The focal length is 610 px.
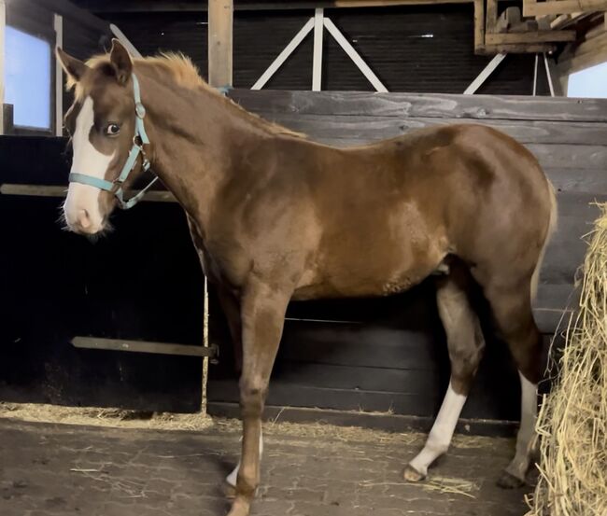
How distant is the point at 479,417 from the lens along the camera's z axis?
2.82 meters

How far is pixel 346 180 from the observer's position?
2184 millimetres

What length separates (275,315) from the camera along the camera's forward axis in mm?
2025

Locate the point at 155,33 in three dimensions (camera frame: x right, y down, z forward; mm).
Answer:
(-1532, -2329, 6270)

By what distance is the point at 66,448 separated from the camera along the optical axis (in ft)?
8.50

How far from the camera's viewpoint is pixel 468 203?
2227 mm

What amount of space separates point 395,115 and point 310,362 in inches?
47.0

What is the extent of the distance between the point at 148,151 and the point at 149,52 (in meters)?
4.90

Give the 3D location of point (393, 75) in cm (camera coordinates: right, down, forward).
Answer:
(88, -180, 595)

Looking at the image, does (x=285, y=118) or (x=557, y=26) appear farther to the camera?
(x=557, y=26)

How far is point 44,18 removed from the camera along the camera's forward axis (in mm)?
5398

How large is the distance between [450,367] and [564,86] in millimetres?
3398

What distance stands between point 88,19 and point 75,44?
0.29 m

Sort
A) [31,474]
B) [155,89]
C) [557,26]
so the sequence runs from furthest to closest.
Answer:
1. [557,26]
2. [31,474]
3. [155,89]

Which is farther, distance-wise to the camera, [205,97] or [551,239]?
[551,239]

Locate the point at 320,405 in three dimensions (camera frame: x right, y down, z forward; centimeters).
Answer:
(8, 70, 289)

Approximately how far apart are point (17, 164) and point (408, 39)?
13.9 feet

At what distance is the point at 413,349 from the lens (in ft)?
9.21

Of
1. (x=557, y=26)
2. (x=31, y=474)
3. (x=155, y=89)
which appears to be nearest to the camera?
(x=155, y=89)

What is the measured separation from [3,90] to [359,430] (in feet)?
7.82

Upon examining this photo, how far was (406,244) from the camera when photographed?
221 centimetres

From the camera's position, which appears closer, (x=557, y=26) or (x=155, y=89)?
(x=155, y=89)

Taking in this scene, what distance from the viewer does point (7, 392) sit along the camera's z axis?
9.89 ft
